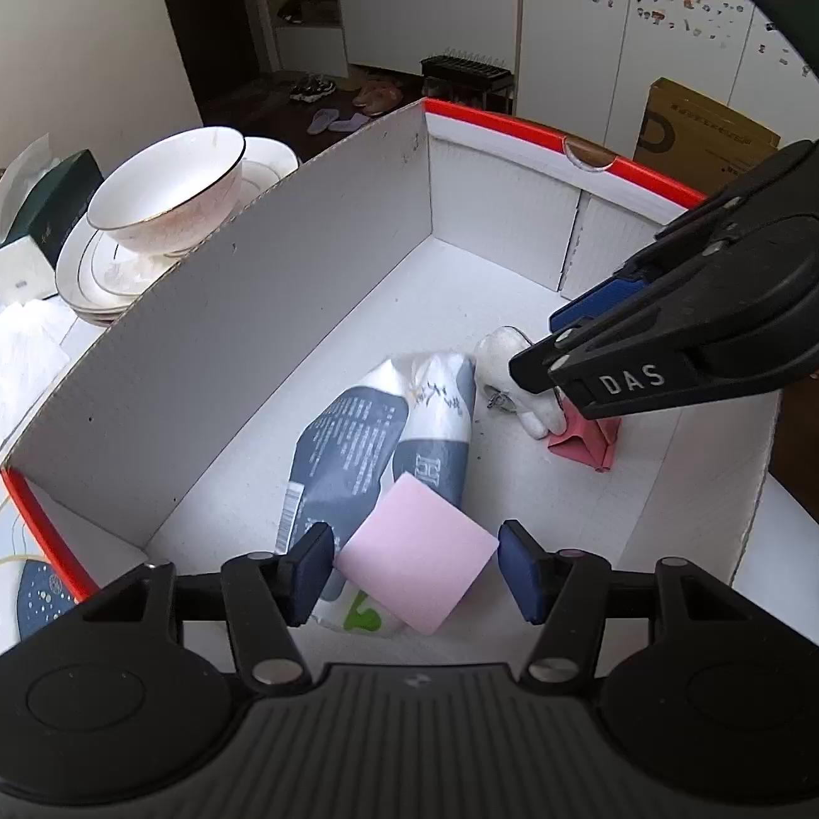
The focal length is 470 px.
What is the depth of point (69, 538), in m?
0.128
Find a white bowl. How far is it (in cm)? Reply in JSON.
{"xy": [174, 191], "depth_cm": 27.7}
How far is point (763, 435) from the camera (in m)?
0.120
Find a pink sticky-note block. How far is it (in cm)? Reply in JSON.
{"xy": [416, 552], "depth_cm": 14.9}
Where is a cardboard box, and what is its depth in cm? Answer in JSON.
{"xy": [696, 140], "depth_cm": 110.4}
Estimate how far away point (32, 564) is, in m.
0.214
